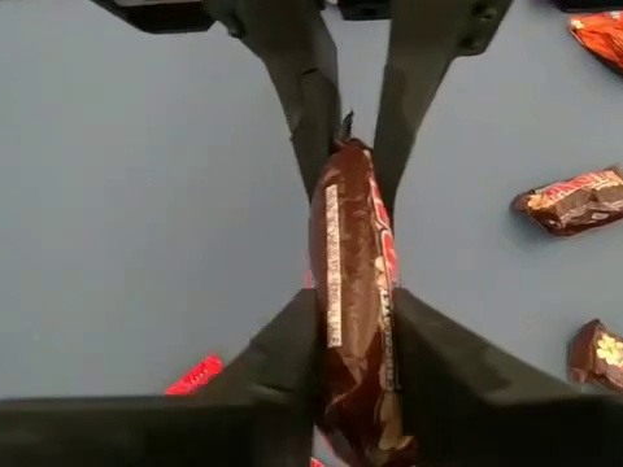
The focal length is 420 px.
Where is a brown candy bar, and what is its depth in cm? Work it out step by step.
Position in the image: (580, 203)
Opposite edges: (579, 175), (595, 227)
Size in the image = sqrt((595 - 579)^2 + (227 - 175)^2) = 54 px
True size: about 3.8 cm
Depth = focal length * true size / size in the image = 420 * 3.8 / 54 = 29.6 cm
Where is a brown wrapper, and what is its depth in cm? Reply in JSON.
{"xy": [351, 234], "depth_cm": 10.2}
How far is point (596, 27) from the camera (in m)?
0.36
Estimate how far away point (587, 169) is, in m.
0.32
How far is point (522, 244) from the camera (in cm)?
29.1
